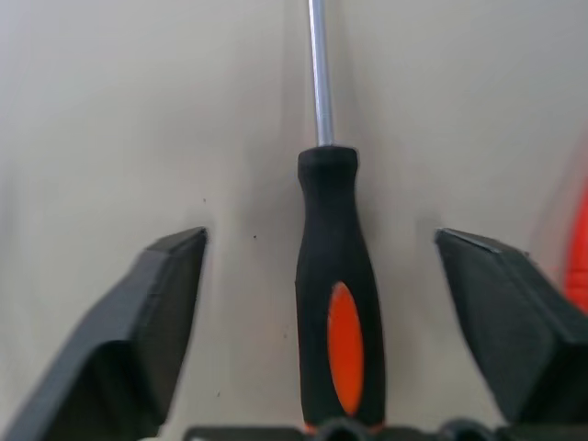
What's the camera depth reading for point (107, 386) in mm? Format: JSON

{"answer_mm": 60}

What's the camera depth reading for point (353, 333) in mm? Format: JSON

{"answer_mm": 90}

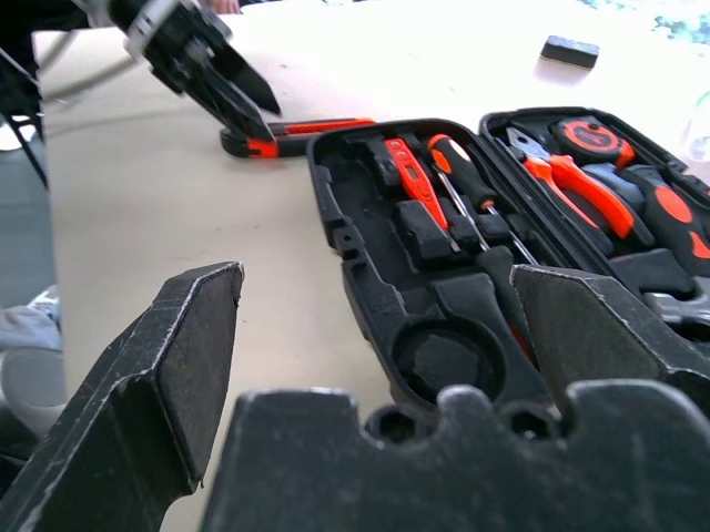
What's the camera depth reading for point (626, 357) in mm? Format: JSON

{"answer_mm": 64}

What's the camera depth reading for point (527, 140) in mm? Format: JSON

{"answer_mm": 355}

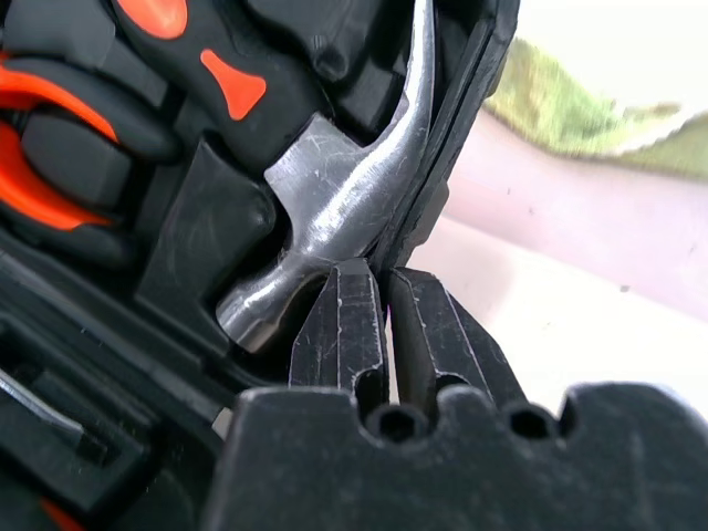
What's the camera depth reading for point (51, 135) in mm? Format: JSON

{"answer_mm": 144}

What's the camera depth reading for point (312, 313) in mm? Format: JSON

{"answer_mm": 68}

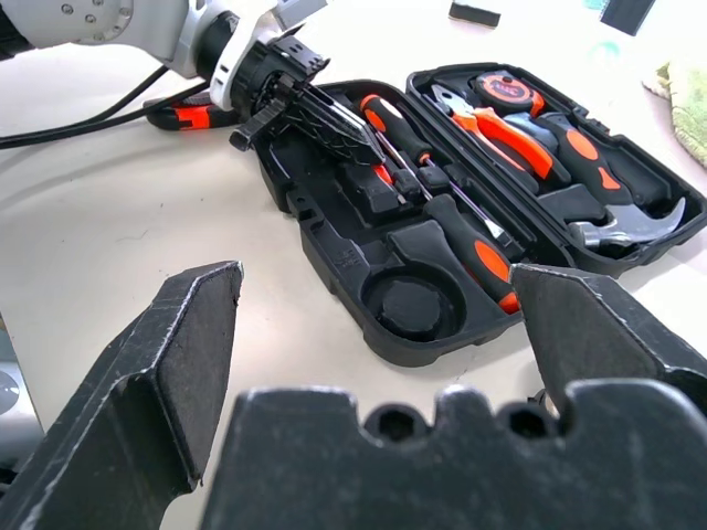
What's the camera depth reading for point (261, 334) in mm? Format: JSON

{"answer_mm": 230}

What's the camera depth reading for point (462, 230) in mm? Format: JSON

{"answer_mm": 267}

